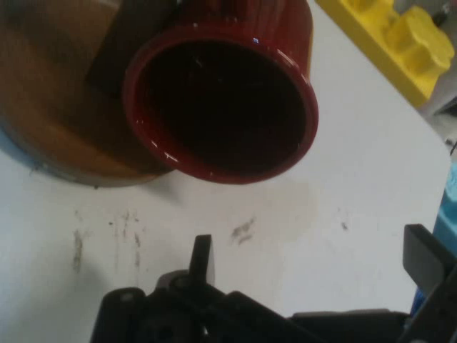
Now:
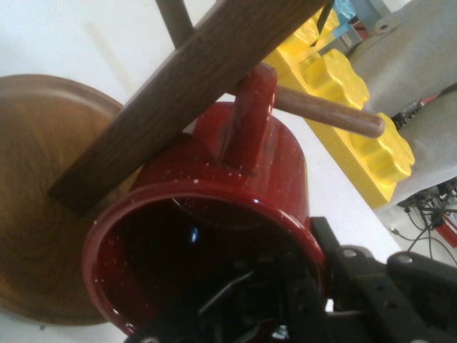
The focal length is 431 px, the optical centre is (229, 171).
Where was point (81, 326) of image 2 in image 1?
[129, 182]
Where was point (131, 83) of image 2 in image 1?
out of view
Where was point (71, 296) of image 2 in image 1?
[117, 159]
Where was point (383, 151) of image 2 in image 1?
[418, 46]
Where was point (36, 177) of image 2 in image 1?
[73, 67]
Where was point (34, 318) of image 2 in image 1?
[89, 174]
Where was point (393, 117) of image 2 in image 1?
[431, 14]
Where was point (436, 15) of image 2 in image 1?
out of view
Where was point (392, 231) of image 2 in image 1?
[446, 141]
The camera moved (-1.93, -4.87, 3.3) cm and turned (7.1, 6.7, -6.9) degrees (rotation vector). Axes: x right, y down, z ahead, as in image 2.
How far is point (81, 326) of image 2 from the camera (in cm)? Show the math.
In image 1: (129, 182)
Lens distortion: small
With the camera's turn undone = (129, 182) rotated by (-7.1, -6.7, 6.9) degrees = (69, 221)
Disparity in y = 221 − 326 = -105 px
Pixels from centre = 221 − 171 = 50 px
Depth = (focal length × move down − pixels from centre × move ahead) / disparity = (431 × (-4.87) − 50 × 3.3) / (-105) = (-2098.97 − 165) / (-105) = -2263.97 / (-105) = 21.6 cm
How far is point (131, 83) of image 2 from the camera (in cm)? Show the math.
In image 1: out of view, so can't triangulate
Depth by eye ≈ 33.6 cm
